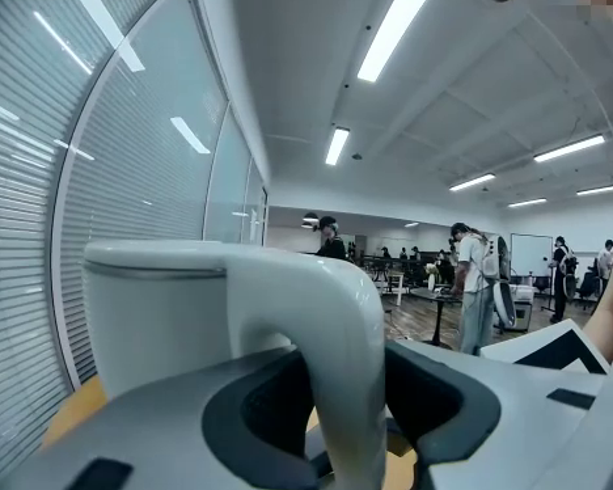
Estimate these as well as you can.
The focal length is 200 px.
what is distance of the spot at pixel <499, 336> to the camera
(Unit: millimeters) 1894 mm.
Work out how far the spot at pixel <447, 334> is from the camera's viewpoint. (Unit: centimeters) 222.6 cm.
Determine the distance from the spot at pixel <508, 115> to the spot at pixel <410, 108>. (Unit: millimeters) 1716 mm.
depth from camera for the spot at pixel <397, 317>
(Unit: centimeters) 308.3 cm.
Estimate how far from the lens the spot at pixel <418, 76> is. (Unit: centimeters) 192.5 cm.
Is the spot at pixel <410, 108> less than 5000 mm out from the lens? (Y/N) Y.
